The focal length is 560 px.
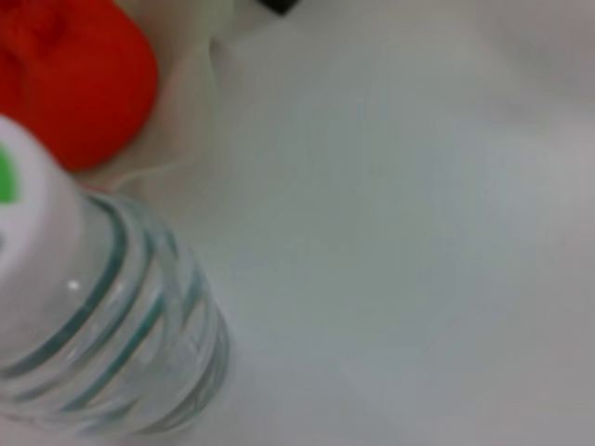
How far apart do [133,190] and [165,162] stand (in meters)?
0.021

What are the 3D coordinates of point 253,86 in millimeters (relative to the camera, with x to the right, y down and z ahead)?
(-20, -72, 297)

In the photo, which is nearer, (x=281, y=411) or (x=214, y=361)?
(x=214, y=361)

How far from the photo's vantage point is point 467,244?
0.882 ft

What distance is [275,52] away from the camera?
30.5 cm

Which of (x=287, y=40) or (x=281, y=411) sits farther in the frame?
(x=287, y=40)

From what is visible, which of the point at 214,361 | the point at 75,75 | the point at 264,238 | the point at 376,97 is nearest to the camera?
the point at 214,361

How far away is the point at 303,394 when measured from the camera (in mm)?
242

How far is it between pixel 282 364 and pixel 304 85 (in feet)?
0.475

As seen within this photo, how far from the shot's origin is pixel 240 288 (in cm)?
25.8

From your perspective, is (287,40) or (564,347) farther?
(287,40)

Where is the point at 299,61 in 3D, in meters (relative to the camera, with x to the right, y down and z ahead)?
(0.005, -0.088, 0.304)

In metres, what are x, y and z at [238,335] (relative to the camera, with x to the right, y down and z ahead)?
(-0.023, 0.049, 0.250)

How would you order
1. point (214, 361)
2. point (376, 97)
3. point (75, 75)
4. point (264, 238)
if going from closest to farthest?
1. point (214, 361)
2. point (75, 75)
3. point (264, 238)
4. point (376, 97)

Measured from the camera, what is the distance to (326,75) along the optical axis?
0.989 feet

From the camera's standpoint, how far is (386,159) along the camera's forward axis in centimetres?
28.4

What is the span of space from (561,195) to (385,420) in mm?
140

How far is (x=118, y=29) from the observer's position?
0.250 m

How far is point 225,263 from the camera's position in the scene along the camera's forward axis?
26.1 cm

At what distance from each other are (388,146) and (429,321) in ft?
0.296

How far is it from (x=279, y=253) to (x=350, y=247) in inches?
1.32

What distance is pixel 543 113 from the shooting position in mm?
297

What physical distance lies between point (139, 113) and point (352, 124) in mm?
105
